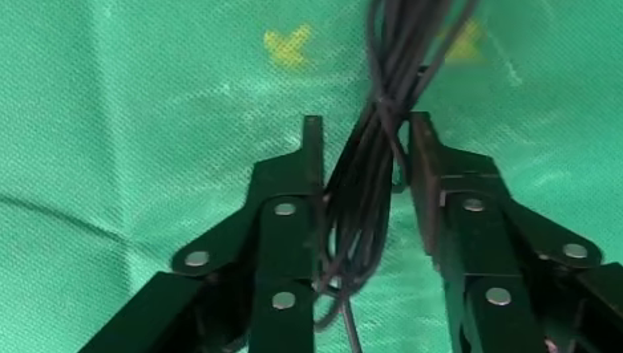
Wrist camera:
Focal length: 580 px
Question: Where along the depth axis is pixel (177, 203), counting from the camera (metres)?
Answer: around 0.185 metres

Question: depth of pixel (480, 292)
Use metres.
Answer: around 0.087 metres

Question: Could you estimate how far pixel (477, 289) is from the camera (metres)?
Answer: around 0.087 metres

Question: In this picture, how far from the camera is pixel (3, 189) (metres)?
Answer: around 0.179 metres

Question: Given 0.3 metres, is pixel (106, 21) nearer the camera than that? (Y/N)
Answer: Y

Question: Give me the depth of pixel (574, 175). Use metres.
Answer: around 0.194 metres

